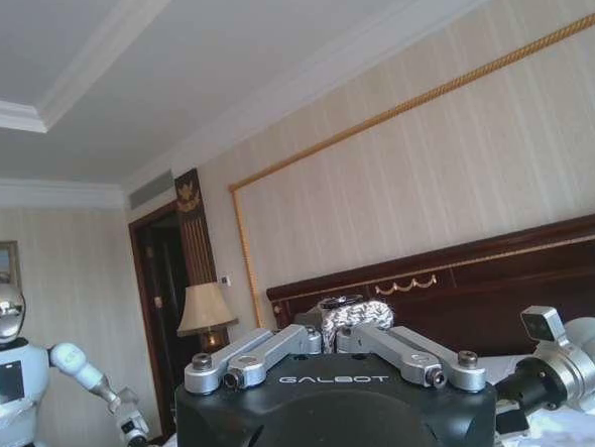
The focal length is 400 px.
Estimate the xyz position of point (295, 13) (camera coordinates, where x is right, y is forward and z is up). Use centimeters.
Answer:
(-0.8, 204.1, 107.7)

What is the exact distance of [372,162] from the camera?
226.6cm

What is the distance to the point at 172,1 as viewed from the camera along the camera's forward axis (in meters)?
1.765

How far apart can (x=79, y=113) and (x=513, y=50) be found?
8.076 ft

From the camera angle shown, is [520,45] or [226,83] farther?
[226,83]

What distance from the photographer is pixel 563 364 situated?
0.499 meters

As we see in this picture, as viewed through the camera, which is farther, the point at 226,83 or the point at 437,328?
the point at 226,83

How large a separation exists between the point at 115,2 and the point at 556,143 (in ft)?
6.885

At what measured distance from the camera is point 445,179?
201.3cm

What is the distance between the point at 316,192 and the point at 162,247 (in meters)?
2.140

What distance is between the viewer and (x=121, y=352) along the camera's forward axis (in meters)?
3.581

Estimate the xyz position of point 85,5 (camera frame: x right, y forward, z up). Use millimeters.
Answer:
(-982, 1841, 1008)

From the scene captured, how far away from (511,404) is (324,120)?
2.169 metres

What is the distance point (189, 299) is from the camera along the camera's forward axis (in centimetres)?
279.5

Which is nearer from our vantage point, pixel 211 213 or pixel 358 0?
pixel 358 0

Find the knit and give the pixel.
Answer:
(349,317)

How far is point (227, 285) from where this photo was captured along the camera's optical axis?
3034 millimetres

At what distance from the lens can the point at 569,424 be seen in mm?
1041
